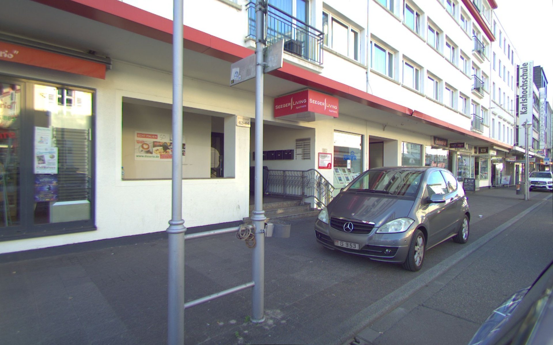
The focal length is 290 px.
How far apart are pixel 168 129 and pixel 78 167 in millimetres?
3156

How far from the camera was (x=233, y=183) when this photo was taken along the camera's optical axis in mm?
6966

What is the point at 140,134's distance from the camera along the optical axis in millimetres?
7430

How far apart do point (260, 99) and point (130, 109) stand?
225 inches

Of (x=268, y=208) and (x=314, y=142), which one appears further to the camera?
(x=314, y=142)

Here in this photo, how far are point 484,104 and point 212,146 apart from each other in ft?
82.7

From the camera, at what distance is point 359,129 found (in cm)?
1074

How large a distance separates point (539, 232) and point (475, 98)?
18798 millimetres

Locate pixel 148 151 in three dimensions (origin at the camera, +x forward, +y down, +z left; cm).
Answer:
(758, -44, 329)

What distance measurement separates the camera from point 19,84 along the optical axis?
4348 millimetres

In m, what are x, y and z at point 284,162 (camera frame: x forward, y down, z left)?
(10.09, -0.21, -0.42)

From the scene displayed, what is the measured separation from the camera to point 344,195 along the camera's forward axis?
17.4 feet

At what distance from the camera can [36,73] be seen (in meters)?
4.45

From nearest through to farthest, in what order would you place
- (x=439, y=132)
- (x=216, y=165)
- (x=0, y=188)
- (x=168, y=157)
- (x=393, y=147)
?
(x=0, y=188) < (x=168, y=157) < (x=216, y=165) < (x=393, y=147) < (x=439, y=132)

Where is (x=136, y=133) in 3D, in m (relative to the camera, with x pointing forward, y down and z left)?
(7.35, -0.89, 3.49)

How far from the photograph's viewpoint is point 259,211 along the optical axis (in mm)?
7780

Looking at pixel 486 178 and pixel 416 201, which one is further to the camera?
pixel 486 178

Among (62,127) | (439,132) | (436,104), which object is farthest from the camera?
(436,104)

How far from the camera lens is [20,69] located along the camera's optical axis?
4.32m

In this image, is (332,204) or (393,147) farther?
(393,147)

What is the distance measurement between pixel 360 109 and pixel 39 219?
28.6 feet

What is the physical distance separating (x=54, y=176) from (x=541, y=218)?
1321cm

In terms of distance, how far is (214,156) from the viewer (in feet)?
29.5
